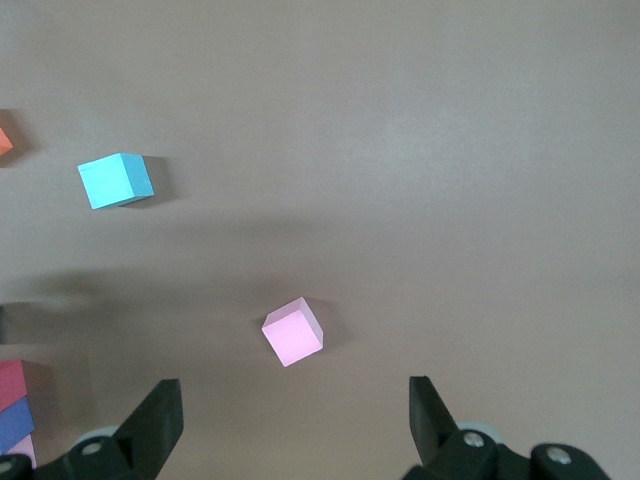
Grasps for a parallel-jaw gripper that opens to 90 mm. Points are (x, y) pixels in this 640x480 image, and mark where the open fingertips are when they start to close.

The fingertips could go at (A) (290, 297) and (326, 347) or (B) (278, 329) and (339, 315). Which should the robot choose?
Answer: A

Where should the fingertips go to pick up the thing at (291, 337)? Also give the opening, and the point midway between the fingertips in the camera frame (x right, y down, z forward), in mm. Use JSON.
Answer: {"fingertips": [[287, 298], [305, 358]], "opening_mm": 90, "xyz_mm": [-35, 121, 536]}

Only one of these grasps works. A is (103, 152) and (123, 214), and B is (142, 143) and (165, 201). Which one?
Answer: A

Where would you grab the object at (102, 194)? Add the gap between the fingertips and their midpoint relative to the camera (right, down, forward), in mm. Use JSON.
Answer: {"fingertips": [[109, 150], [129, 212]], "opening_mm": 88, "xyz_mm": [-277, -82, 525]}

